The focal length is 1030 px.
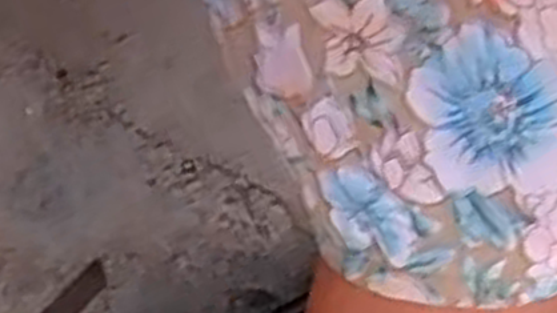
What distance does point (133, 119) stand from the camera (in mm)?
547

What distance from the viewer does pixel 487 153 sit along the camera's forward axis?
240 millimetres

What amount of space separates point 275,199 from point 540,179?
0.31 m

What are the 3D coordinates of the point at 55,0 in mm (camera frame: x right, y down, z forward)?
(-129, -90, 587)

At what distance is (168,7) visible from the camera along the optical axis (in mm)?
592

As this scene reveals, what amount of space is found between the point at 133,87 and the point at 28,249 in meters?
0.11

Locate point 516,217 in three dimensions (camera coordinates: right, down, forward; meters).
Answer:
(0.053, 0.014, 0.238)

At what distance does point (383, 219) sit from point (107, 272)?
28.3 cm

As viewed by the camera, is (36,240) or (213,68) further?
(213,68)

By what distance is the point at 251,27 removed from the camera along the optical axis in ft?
0.87

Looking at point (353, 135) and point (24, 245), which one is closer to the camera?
point (353, 135)

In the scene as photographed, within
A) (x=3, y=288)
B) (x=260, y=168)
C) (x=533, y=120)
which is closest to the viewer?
(x=533, y=120)

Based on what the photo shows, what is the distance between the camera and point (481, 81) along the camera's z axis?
0.779ft

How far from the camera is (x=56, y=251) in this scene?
1.654 feet

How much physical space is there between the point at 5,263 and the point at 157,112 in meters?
0.12

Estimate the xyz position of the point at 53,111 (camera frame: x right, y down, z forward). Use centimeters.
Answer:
(-12.0, -2.4, 54.4)

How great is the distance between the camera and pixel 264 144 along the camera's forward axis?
551 mm

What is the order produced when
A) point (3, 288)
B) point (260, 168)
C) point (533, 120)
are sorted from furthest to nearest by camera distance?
point (260, 168)
point (3, 288)
point (533, 120)

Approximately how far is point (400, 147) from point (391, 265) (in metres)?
0.03

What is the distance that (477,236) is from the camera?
23.8 centimetres

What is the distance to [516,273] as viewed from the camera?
0.24 m

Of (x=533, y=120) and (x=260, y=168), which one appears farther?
(x=260, y=168)
